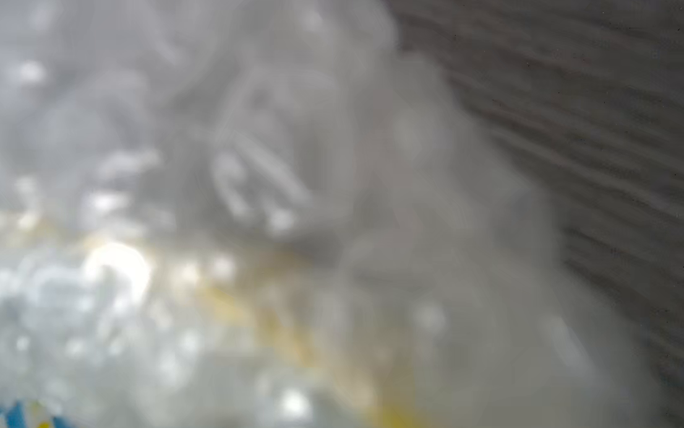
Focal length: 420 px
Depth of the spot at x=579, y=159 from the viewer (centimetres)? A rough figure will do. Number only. 7
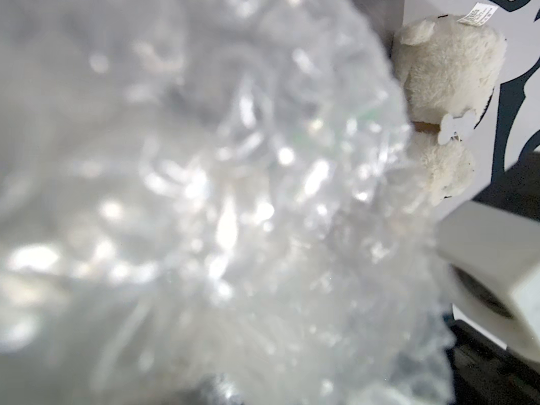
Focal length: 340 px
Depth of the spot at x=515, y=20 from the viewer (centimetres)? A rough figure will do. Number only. 57
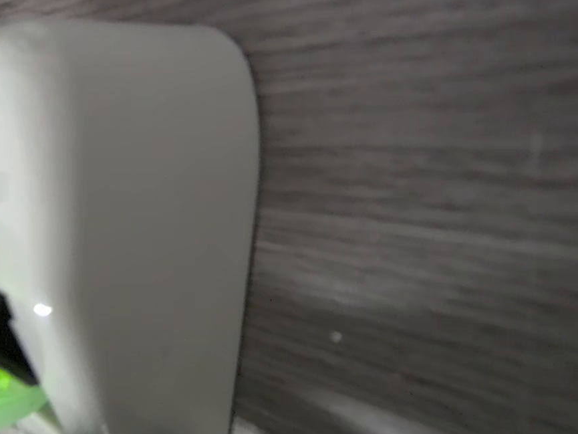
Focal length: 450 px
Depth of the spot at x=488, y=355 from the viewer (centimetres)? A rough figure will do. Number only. 8
